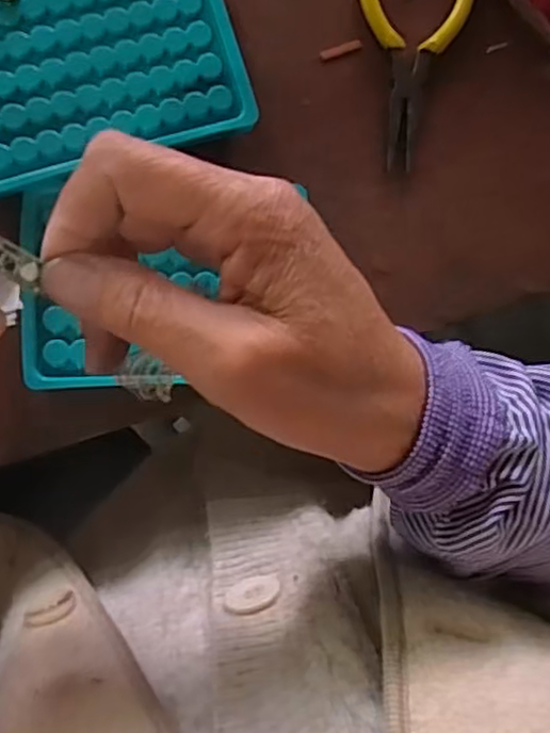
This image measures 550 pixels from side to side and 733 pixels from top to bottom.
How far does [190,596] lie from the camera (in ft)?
1.08

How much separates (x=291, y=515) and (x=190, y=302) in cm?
19.1

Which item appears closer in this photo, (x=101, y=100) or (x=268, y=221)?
(x=268, y=221)

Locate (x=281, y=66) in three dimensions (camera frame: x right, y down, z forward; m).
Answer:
(0.003, -0.152, 0.359)

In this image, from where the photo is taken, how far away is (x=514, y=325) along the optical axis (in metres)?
0.98

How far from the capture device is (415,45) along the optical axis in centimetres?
36.3

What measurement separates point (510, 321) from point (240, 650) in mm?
796

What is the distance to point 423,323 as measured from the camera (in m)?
0.36

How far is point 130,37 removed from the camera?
32.4 centimetres

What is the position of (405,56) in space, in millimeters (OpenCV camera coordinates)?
(66, -157, 361)

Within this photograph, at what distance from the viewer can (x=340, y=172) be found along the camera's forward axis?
1.169 ft

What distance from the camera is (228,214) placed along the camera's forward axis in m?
0.19

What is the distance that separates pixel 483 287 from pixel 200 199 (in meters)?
0.22

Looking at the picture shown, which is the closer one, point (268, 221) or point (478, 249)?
point (268, 221)

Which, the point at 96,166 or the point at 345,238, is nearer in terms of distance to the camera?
the point at 96,166

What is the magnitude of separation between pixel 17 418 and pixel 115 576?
9.6cm

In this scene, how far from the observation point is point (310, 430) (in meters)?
0.21

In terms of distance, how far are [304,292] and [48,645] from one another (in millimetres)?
189

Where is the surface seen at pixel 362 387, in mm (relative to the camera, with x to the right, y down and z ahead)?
(25, 6, 205)

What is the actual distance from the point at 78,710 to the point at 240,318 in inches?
6.24

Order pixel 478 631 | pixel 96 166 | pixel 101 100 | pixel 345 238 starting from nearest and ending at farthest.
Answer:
pixel 96 166, pixel 478 631, pixel 101 100, pixel 345 238

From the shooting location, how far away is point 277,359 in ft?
0.63

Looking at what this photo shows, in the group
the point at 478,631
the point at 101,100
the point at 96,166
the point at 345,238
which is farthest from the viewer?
the point at 345,238
